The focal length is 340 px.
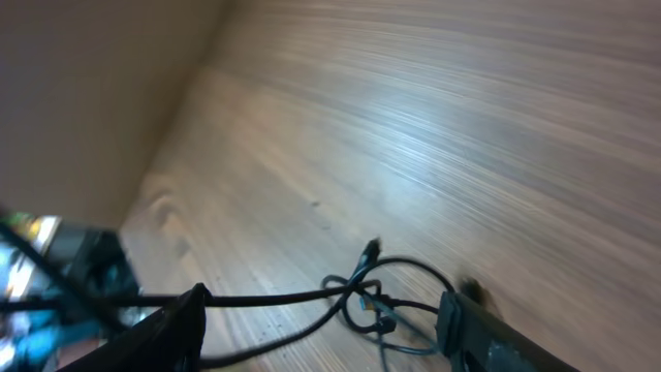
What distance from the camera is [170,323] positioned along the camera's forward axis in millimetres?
74

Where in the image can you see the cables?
(377, 301)

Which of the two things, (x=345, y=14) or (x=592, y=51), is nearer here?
(x=592, y=51)

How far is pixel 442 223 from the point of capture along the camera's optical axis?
0.362m

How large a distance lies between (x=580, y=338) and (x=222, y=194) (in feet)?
1.820

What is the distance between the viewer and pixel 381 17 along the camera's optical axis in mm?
486

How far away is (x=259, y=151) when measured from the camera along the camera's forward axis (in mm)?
593

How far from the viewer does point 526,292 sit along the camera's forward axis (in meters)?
0.301

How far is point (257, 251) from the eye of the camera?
535 mm

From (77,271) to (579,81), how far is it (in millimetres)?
2644

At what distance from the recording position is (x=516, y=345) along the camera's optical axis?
0.064m

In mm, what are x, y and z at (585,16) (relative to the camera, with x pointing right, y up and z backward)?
(250, 164, -321)

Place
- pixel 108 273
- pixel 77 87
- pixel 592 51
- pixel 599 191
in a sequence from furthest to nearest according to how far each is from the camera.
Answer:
pixel 108 273 → pixel 77 87 → pixel 592 51 → pixel 599 191

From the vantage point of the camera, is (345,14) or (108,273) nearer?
(345,14)

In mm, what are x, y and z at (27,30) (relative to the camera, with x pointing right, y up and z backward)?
(-554, 286, -615)

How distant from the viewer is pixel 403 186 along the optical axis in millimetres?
402

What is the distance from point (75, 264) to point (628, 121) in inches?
105.53

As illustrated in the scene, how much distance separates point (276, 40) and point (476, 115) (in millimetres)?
428
